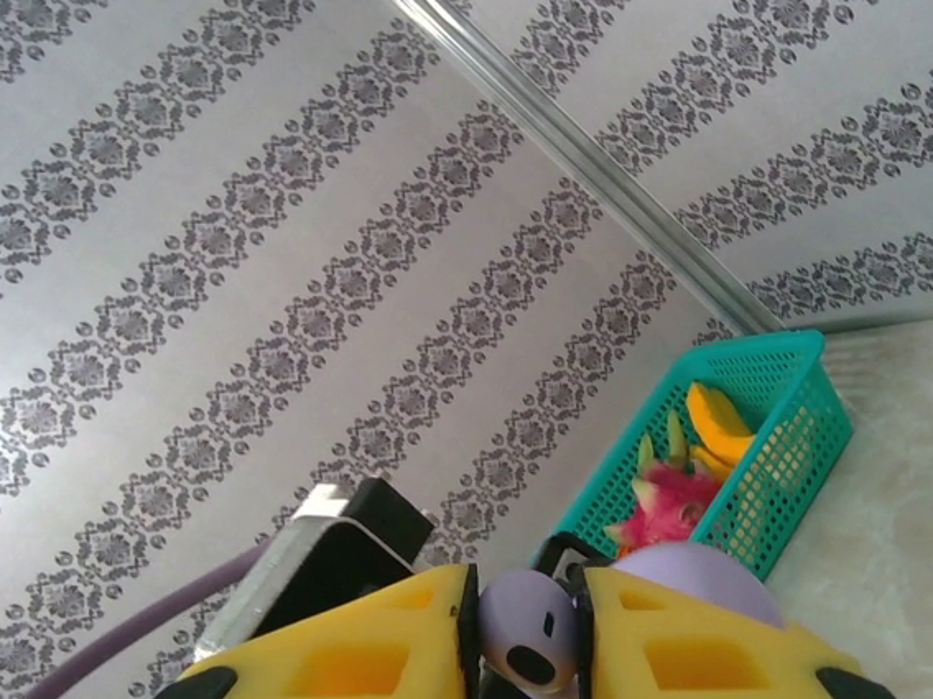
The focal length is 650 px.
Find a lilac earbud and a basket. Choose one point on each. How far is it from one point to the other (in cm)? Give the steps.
Lilac earbud: pixel (529, 627), depth: about 8.7 cm
Basket: pixel (774, 377), depth: about 70.5 cm
Gap across the image: about 27.0 cm
Depth gap = 70.5 - 8.7 = 61.8 cm
Distance = sqrt(gap across the image^2 + depth gap^2) = sqrt(27.0^2 + 61.8^2) = 67.4 cm
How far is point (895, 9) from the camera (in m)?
0.45
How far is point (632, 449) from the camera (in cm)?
79.7
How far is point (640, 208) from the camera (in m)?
0.81
